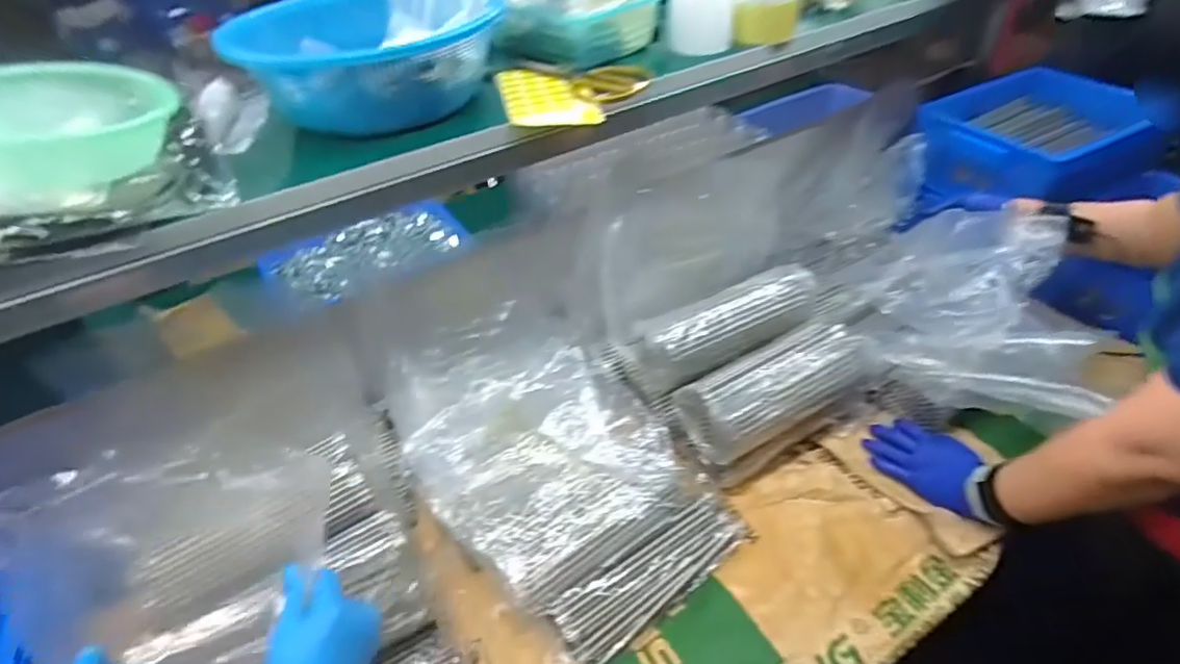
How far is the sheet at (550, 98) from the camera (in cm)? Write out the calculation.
Edge pixels: (503, 107), (600, 104)
Actual span ≈ 10.7 cm
Span in the image = sqrt((600 - 503)^2 + (107 - 104)^2) = 97 px
Focal length ≈ 590 px
Distance = focal length * actual span / span in the image = 590 * 10.7 / 97 = 65.1 cm
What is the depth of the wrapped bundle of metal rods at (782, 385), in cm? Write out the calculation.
Edge pixels: (686, 434), (863, 344)
Actual span ≈ 26.3 cm
Span in the image = sqrt((863 - 686)^2 + (434 - 344)^2) = 199 px
Distance = focal length * actual span / span in the image = 590 * 26.3 / 199 = 78.0 cm
